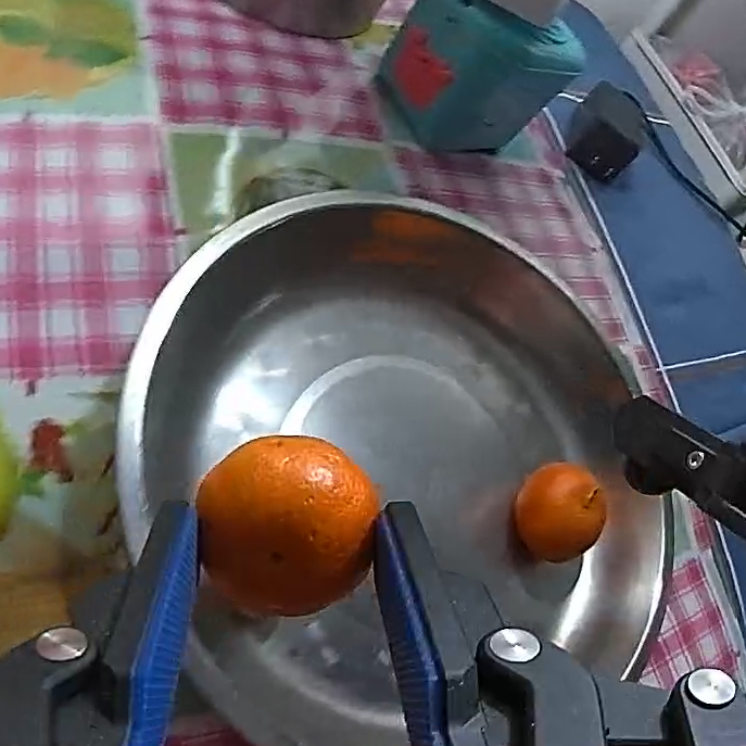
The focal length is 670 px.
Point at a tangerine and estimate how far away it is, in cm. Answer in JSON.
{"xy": [288, 507], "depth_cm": 11.3}
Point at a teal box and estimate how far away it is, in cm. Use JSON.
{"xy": [463, 71], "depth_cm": 29.9}
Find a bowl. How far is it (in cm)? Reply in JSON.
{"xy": [384, 326], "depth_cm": 27.8}
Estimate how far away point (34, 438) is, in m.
0.21
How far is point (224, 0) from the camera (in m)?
0.35
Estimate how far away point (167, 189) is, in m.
0.27
